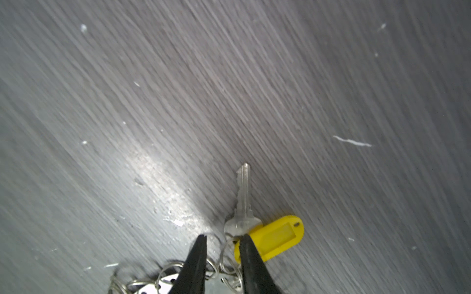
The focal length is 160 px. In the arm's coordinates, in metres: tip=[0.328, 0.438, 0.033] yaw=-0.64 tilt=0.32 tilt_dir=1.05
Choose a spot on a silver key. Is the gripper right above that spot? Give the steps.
Silver key: pixel (244, 222)
Where the gripper would land: (224, 227)
Offset right in the image ≈ 0.013 m
Offset up in the image ≈ 0.004 m
Image right, in the arm's axes = (cos(yaw), sin(yaw)) = (cos(-0.64), sin(-0.64)) = (0.802, -0.597)
Image up, in the arm's axes = (-sin(yaw), cos(yaw)) = (0.597, 0.802)
Move = offset right × image right + offset up × image up = 0.013 × (0.802, -0.597) + 0.004 × (0.597, 0.802) = (0.013, -0.005) m
New position = tip + move = (0.328, 0.438) + (0.013, -0.005) = (0.341, 0.433) m
Length of the move = √(0.013² + (-0.005)²) = 0.014 m
Lined up (within 0.02 m)? 0.014 < 0.02, so yes
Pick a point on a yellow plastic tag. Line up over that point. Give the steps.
Yellow plastic tag: pixel (280, 235)
Where the gripper would land: (224, 227)
Offset right in the image ≈ 0.036 m
Offset up in the image ≈ -0.003 m
Image right, in the arm's axes = (cos(yaw), sin(yaw)) = (cos(-0.64), sin(-0.64)) = (0.802, -0.597)
Image up, in the arm's axes = (-sin(yaw), cos(yaw)) = (0.597, 0.802)
Move = offset right × image right + offset up × image up = 0.036 × (0.802, -0.597) + (-0.003) × (0.597, 0.802) = (0.027, -0.024) m
New position = tip + move = (0.328, 0.438) + (0.027, -0.024) = (0.355, 0.414) m
Length of the move = √(0.027² + (-0.024)²) = 0.036 m
Lined up to begin with (within 0.02 m)? 0.036 ≥ 0.02, so no
